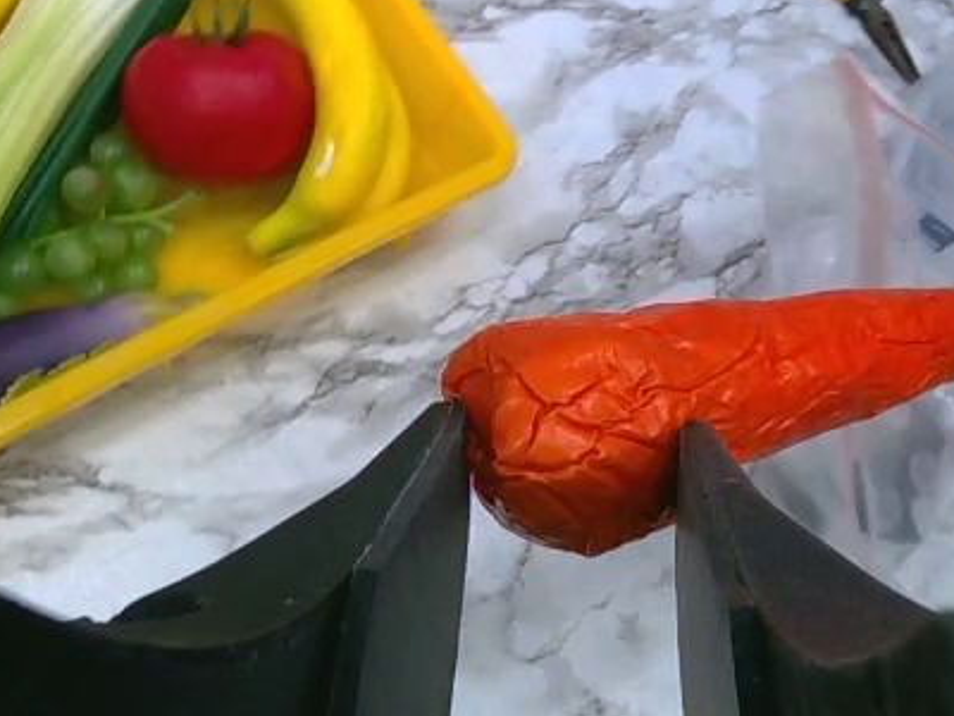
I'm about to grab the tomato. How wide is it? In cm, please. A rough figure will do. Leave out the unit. 8
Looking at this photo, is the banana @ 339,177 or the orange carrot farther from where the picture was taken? banana
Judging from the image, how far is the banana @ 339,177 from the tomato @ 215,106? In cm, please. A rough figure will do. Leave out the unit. 6
